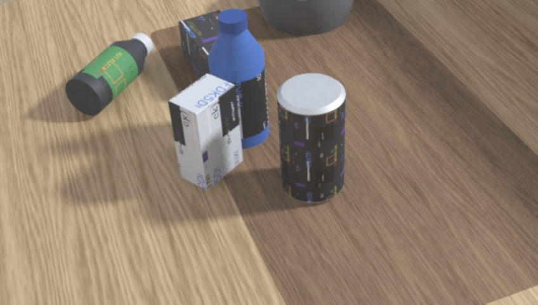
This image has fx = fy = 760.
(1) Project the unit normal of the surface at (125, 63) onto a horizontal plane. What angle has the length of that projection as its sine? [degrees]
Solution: 53
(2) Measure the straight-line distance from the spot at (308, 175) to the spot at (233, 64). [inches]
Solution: 6
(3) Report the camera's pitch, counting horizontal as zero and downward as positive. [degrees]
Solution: 40
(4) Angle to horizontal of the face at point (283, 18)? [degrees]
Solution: 78
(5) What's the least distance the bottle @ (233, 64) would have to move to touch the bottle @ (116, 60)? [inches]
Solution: 5
